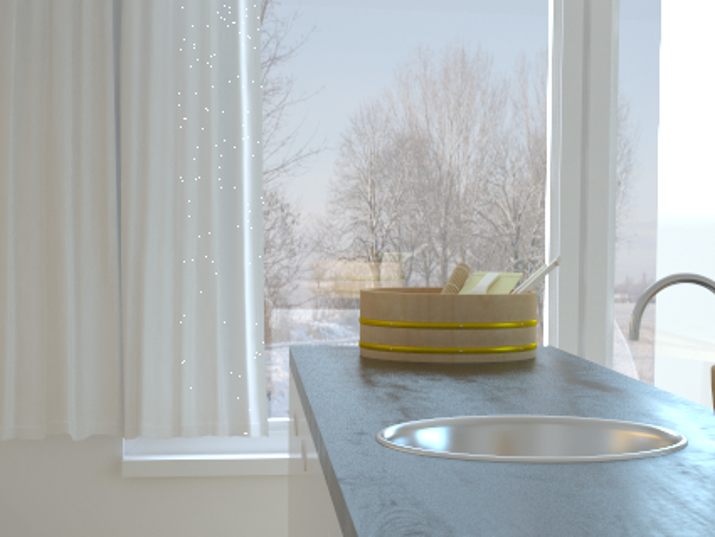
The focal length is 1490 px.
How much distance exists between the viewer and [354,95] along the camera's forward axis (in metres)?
4.51

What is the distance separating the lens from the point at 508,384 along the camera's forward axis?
2561mm

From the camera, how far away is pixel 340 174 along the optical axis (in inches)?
178

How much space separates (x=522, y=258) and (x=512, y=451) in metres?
2.51

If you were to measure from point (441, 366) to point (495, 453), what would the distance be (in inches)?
32.7

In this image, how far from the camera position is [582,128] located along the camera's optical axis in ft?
15.0

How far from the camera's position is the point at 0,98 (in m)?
4.27

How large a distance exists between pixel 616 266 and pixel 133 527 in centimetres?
164

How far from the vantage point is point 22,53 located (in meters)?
4.29

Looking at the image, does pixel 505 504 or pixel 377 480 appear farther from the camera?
pixel 377 480

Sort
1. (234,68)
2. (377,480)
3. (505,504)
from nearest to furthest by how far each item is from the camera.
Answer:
(505,504) → (377,480) → (234,68)

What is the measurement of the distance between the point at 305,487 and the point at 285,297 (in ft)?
6.85

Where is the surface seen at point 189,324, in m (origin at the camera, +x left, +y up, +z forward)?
(0.47, -0.16, 4.28)

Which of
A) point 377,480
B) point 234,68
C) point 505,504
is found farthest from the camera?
point 234,68

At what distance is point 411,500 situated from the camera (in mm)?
1461

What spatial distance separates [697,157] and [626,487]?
321 centimetres

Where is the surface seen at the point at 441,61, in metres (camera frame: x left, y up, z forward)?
(-0.26, 0.62, 4.52)

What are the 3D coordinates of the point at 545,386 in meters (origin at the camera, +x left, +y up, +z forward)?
(-0.32, -0.20, 2.53)

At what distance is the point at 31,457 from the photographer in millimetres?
4376

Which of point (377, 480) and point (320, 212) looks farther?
point (320, 212)

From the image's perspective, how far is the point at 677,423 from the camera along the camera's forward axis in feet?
6.71

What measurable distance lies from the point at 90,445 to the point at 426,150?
131cm
